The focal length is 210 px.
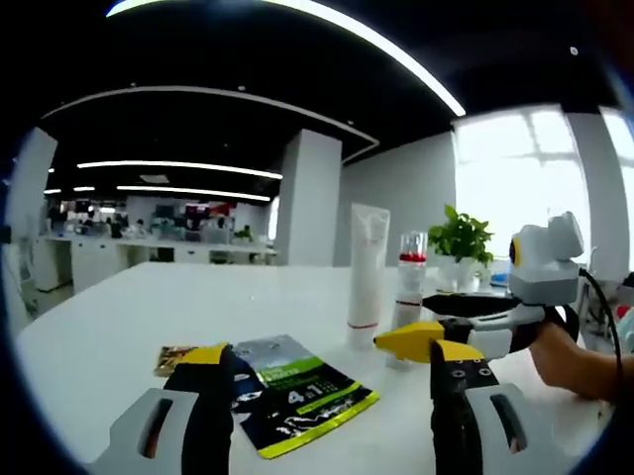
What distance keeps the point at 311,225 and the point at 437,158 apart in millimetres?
2001

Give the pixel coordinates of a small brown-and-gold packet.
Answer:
(176, 358)

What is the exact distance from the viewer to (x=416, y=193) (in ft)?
8.854

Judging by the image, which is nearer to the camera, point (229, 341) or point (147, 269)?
point (229, 341)

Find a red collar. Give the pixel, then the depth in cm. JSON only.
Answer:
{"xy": [412, 257], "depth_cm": 31.2}

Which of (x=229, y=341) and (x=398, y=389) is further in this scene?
(x=229, y=341)

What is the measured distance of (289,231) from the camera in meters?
2.767

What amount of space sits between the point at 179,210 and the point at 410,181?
5.041 metres

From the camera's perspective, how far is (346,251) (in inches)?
154.75

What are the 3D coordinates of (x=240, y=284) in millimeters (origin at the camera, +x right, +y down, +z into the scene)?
(-252, 98, 565)

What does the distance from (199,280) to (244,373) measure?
462 millimetres

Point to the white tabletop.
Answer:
(119, 327)

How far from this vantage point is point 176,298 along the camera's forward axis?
1.138 feet

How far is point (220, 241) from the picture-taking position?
2.974m

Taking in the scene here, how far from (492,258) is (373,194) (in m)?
2.799

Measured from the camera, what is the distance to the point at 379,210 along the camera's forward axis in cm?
27.2

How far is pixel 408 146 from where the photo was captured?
2790 mm

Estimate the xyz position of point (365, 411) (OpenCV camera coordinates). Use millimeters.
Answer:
(32, 136, 138)

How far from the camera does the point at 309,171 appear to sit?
2849 millimetres

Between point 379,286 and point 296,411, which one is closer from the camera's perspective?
point 296,411
